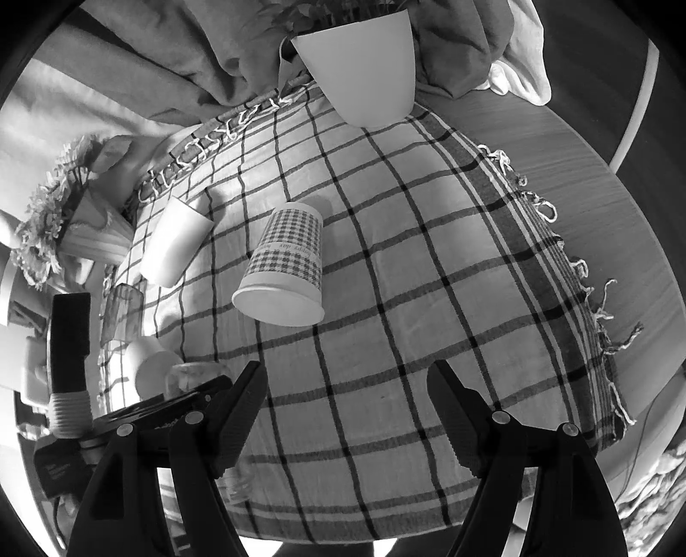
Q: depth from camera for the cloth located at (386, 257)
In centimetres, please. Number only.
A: 22.7
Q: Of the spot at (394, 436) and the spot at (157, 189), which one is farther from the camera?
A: spot at (157, 189)
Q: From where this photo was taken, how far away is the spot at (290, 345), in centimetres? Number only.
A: 22.7
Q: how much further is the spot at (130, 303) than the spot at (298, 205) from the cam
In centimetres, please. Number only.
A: 8.0
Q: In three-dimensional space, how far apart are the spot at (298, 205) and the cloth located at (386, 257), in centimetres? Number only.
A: 9.0
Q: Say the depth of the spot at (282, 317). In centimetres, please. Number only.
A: 21.7
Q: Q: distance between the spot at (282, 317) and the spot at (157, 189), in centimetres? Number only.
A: 46.6
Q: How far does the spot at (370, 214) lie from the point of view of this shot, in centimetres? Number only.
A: 24.8
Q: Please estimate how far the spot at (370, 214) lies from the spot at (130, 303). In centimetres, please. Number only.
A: 36.5
